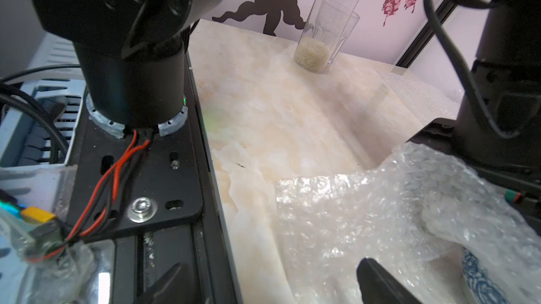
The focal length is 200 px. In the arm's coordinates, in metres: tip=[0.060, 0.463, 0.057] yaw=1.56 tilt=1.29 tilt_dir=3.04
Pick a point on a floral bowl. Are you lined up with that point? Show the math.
Floral bowl: at (488, 296)
Spot straight below the gripper: (254, 300)
Offset right in the image ≈ 0.168 m
Offset up in the image ≈ 0.011 m
Image right, in the arm's axes = (cos(yaw), sin(yaw)) = (cos(1.56), sin(1.56)) = (0.011, 1.000)
Image up, in the arm's axes = (-sin(yaw), cos(yaw)) = (-1.000, 0.011)
Move = offset right × image right + offset up × image up = 0.168 × (0.011, 1.000) + 0.011 × (-1.000, 0.011) = (-0.009, 0.168) m
Target = tip + move = (0.060, 0.463) + (-0.009, 0.168) = (0.051, 0.631) m
Distance to move = √((-0.009)² + 0.168²) = 0.168 m
Lined up (within 0.02 m)? 0.168 ≥ 0.02, so no
